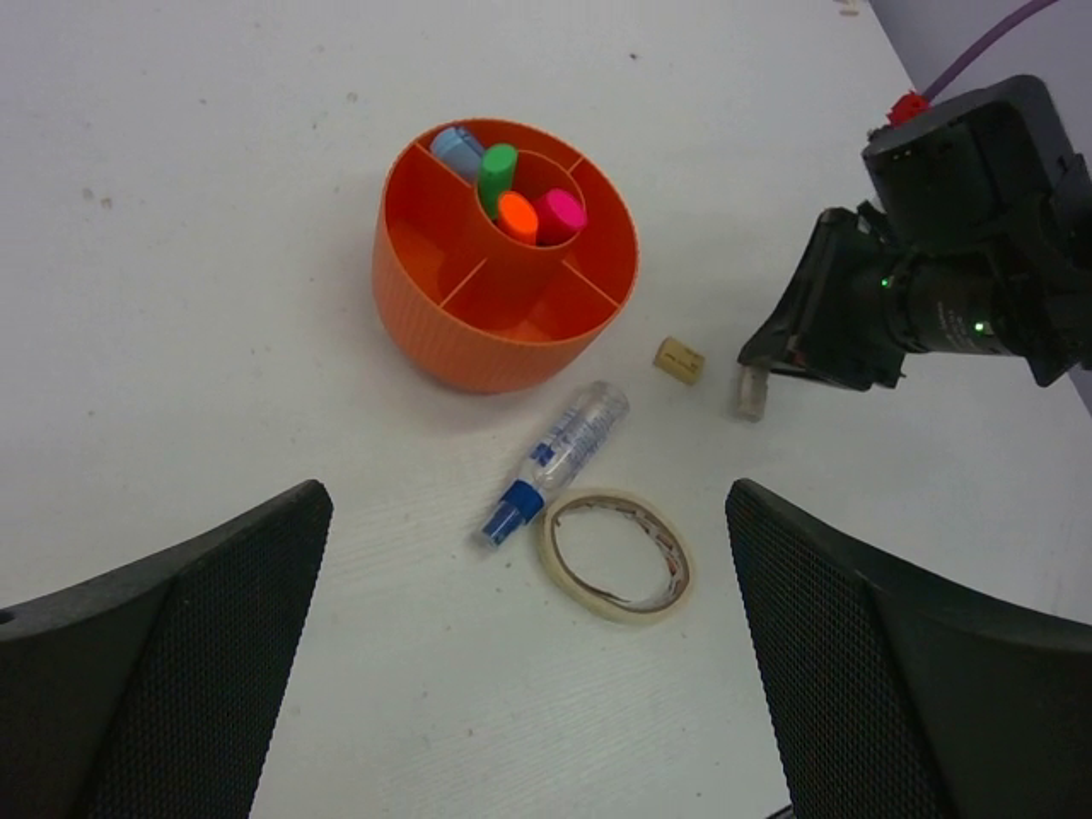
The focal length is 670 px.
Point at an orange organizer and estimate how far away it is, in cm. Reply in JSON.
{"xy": [429, 326], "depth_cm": 35.2}
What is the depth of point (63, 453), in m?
0.338
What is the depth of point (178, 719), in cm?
9.0
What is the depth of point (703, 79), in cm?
61.9
